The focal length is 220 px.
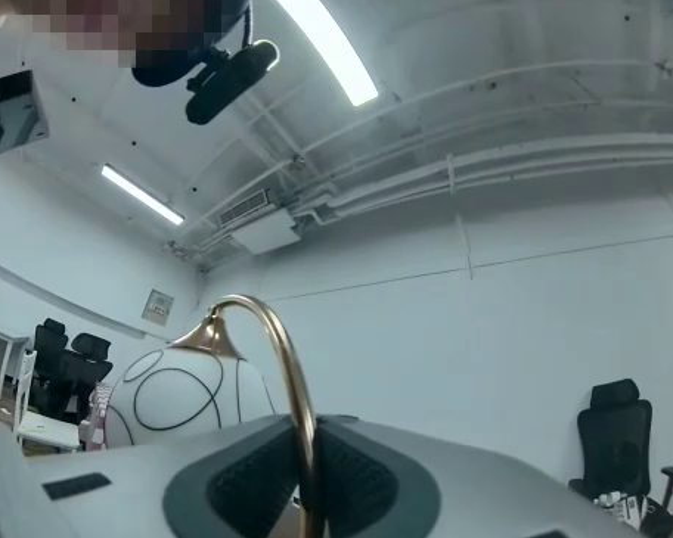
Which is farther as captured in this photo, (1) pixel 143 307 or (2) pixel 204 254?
(2) pixel 204 254

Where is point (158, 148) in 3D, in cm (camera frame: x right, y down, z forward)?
(-209.1, -156.7, 209.9)

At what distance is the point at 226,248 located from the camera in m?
3.537

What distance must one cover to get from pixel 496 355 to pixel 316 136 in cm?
250.0

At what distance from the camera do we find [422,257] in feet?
6.424

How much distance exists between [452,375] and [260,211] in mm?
2352

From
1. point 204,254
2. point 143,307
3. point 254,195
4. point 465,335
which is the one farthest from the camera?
point 204,254

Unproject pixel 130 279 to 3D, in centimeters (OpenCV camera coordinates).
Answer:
(-322.6, 6.0, 267.0)

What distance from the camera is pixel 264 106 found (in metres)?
1.905

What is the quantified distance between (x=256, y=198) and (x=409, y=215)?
1606 mm

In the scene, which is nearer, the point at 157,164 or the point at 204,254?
the point at 157,164

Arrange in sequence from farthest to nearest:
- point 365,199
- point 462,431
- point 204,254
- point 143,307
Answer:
point 204,254 > point 143,307 > point 365,199 > point 462,431

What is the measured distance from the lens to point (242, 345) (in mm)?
2451

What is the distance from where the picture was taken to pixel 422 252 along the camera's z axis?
1.981 meters

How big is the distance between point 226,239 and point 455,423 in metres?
3.534

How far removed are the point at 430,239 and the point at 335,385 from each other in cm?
154.6

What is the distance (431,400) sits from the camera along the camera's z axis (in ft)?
4.383

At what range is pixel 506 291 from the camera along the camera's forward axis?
4.790 feet

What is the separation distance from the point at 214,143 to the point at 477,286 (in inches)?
115.97

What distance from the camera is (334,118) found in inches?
80.34

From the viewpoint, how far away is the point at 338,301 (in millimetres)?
2161

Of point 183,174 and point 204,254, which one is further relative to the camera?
point 204,254

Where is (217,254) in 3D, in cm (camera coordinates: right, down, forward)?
(-209.7, -30.7, 364.2)
